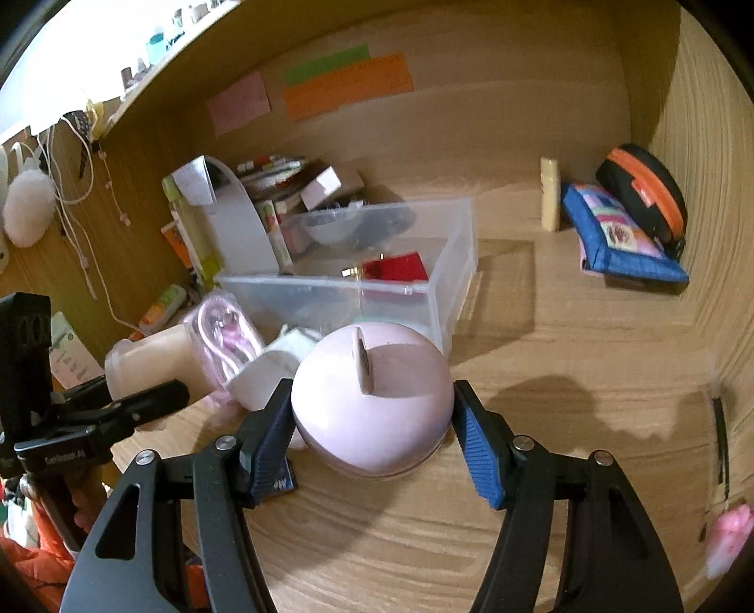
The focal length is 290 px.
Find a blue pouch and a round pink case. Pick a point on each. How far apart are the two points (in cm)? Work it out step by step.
Blue pouch: at (618, 236), depth ≈ 19.7 cm
Round pink case: at (372, 396), depth ≈ 8.7 cm
Offset in the image plane ≈ 25.4 cm
Depth offset = 19.7 − 8.7 = 11.0 cm
Distance = √(offset in the image plane² + depth offset²) = √(25.4² + 11.0²) = 27.7 cm
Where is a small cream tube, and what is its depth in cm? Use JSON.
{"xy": [549, 194], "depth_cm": 30.2}
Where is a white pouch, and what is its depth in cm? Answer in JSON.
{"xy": [278, 363], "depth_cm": 19.8}
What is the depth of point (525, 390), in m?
0.183
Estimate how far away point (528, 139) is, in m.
0.306
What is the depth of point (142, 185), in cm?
37.5
